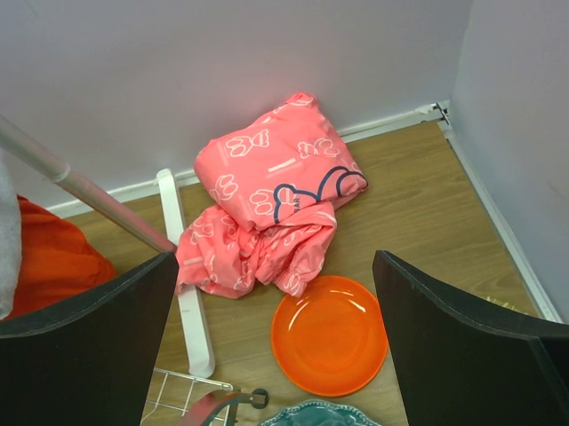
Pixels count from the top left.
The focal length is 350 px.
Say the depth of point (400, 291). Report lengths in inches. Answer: 4.5 in or so.
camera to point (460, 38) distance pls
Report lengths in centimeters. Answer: It's roughly 52.7 cm from the lens.
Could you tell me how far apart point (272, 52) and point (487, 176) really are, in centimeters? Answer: Roughly 38.8 cm in a straight line.
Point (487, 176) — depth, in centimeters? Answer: Roughly 55.8 cm from the viewpoint.
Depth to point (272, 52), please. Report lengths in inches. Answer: I'd estimate 19.6 in.
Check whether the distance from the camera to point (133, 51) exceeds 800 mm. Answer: No
